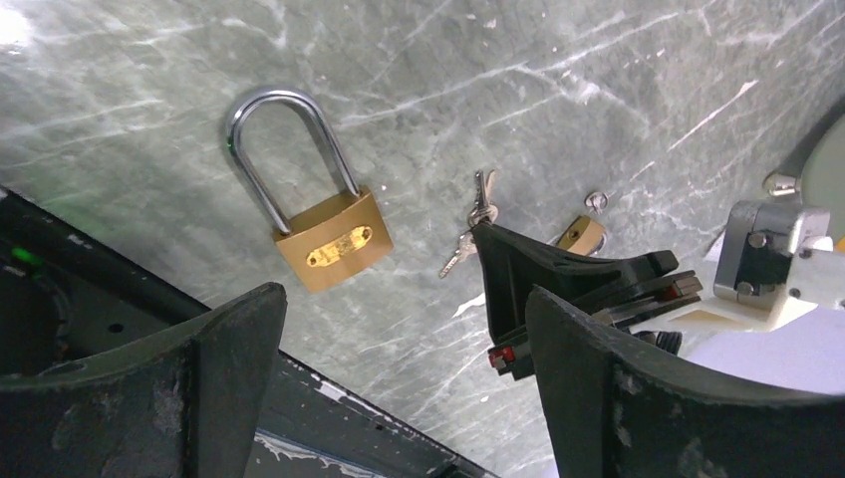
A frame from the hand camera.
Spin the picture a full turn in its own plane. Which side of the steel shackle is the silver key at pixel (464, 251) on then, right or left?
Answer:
right
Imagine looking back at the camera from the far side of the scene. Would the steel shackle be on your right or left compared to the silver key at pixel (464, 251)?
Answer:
right
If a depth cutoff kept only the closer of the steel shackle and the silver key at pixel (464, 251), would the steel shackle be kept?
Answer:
yes
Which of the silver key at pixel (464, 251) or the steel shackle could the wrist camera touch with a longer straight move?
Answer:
the silver key
